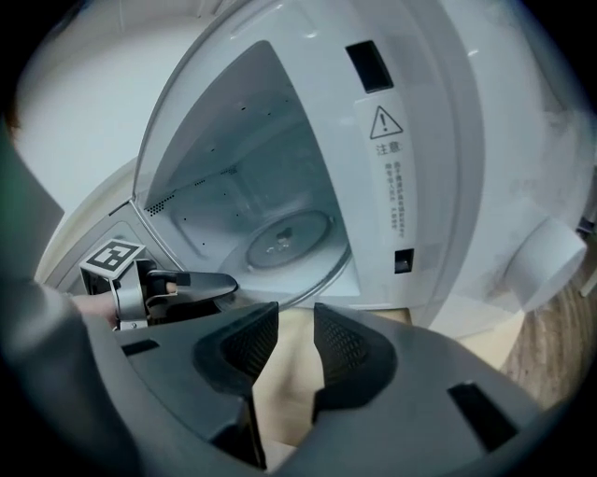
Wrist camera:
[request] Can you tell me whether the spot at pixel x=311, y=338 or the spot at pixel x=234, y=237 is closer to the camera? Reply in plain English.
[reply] The spot at pixel x=311, y=338 is in front.
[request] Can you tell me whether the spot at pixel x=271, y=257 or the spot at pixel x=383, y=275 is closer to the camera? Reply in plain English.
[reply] The spot at pixel x=383, y=275 is in front.
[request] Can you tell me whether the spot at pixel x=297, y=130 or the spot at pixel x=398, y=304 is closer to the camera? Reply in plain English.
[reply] The spot at pixel x=398, y=304 is in front.
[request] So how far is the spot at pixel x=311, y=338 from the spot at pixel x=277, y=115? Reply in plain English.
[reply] Around 12.7 inches, point to point.
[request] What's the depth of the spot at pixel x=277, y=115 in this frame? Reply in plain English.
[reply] The camera is 7.2 inches from the spot at pixel x=277, y=115.
